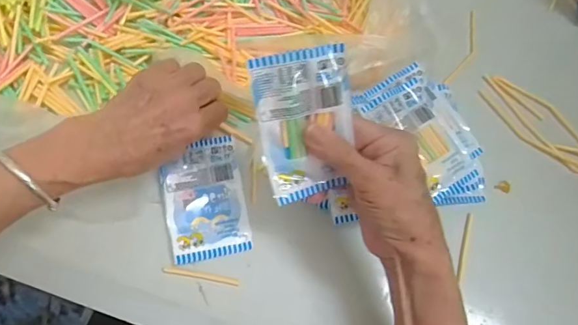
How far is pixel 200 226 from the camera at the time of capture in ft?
1.237

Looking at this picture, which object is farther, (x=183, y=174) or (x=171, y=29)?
(x=171, y=29)

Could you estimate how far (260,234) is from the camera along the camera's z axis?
0.381 metres

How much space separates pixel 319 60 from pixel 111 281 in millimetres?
242

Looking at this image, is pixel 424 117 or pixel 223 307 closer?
pixel 223 307

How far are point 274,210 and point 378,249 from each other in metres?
0.110

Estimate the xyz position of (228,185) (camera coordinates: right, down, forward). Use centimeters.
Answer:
(-5.5, 2.1, 39.3)

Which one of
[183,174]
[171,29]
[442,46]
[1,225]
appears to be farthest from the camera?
[442,46]

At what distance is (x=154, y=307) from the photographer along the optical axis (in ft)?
1.144

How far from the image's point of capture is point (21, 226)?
34.1cm

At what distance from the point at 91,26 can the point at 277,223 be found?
27.3 centimetres

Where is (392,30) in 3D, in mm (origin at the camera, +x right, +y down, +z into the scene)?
(102, -131, 432)

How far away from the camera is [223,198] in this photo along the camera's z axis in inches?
15.35

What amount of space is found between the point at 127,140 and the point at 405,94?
24.3 cm

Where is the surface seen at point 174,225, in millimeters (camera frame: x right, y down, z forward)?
(-100, 55, 374)

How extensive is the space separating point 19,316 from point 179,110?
2.487 ft

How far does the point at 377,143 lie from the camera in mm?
301

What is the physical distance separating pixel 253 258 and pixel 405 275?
0.436 feet

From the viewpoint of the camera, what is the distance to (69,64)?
0.411 m

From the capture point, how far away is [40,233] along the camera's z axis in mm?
346

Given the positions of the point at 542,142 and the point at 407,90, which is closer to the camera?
the point at 407,90

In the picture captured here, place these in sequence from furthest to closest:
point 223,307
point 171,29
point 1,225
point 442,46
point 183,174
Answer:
1. point 442,46
2. point 171,29
3. point 183,174
4. point 223,307
5. point 1,225

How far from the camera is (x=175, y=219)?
37.5 cm
